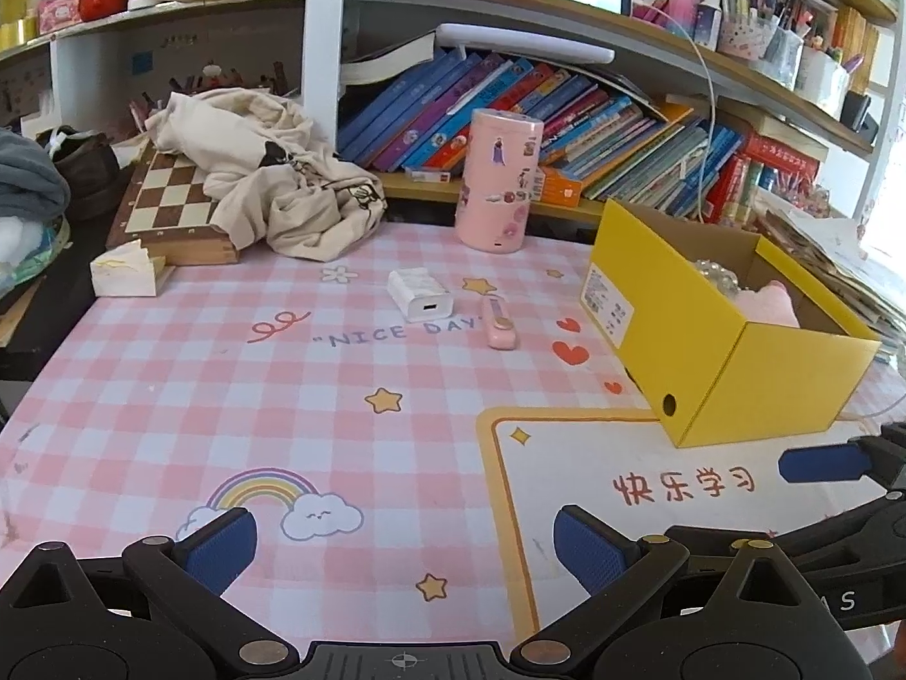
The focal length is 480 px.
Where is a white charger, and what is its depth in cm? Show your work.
Position in the image: (421, 298)
Edge pixels: (393, 298), (446, 290)
Size in the image = sqrt((446 - 393)^2 + (298 - 290)^2) = 54 px
True size: about 4.8 cm
Depth = focal length * true size / size in the image = 480 * 4.8 / 54 = 42.7 cm
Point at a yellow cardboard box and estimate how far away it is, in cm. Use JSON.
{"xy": [718, 376], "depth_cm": 28.1}
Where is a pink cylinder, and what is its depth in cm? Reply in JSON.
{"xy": [492, 210], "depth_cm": 51.3}
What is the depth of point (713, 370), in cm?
28.4
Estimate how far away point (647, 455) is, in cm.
32.2
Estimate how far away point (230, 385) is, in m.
0.338
